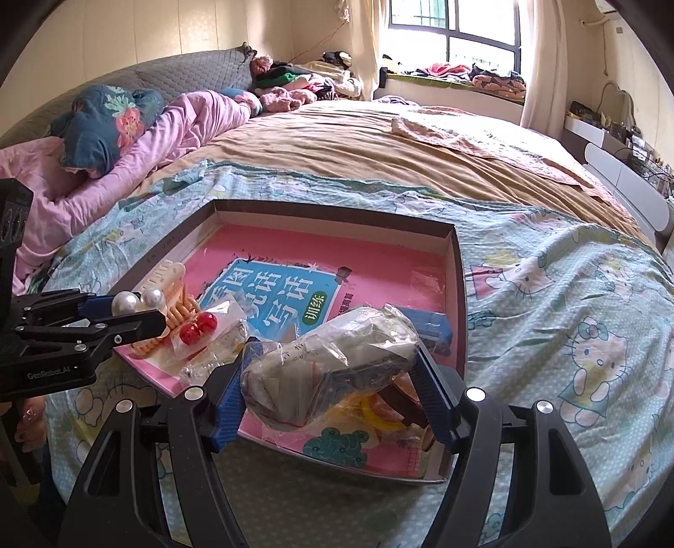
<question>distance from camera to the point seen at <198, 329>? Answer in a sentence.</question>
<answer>Its depth is about 17.7 cm.</answer>
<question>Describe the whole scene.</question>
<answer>A shallow box with a pink base holding assorted small items sits on a bed, and black grippers reach in from the front and left, with the front one holding a clear plastic-wrapped item. The bed has a light blue patterned sheet, a tan cover and a pink quilt. Piles of clothes lie at the far end near a bright window with curtains.</answer>
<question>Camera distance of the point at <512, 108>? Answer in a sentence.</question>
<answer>It's about 164.8 cm away.</answer>
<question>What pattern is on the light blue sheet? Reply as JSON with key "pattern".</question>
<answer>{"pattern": "white cartoon cats and small dots"}</answer>
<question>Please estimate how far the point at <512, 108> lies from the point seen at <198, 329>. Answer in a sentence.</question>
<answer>That's roughly 286.9 cm.</answer>
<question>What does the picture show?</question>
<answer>Black robotic grippers work over a shallow box of small items on a bed, one of them holding a plastic-wrapped item.</answer>
